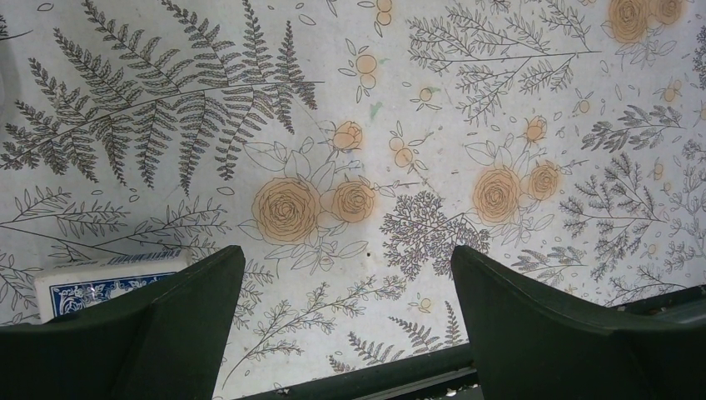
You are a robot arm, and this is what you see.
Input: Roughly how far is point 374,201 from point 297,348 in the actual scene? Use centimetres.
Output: 10.5 centimetres
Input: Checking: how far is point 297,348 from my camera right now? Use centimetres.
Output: 22.5 centimetres
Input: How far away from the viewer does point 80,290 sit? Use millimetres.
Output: 168 millimetres
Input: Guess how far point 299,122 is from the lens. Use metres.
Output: 0.206 metres
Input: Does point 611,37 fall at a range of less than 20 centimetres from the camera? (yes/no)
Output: no
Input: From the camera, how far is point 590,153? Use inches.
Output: 10.7 inches
